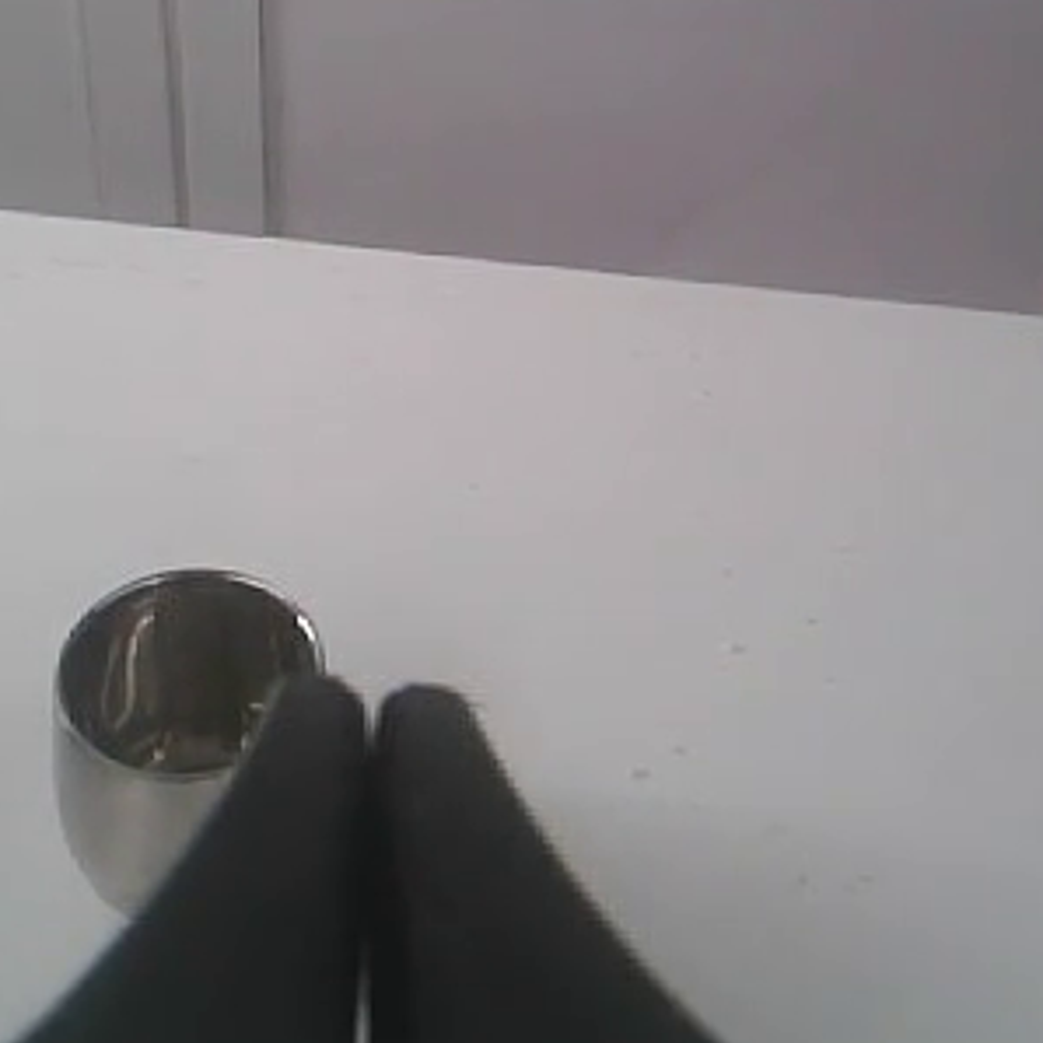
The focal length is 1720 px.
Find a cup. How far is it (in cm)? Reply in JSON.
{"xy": [176, 666], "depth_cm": 48.4}
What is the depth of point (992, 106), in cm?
110.2
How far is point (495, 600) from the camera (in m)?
0.57
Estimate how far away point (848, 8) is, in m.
1.07
